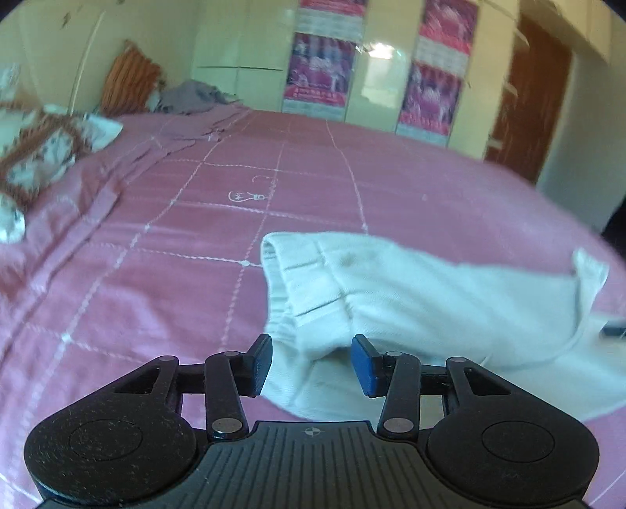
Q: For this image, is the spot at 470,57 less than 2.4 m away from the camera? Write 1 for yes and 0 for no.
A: 1
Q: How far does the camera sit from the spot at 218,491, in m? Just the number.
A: 0.04
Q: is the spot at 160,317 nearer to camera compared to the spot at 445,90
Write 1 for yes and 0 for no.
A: 1
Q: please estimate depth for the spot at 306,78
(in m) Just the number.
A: 1.51
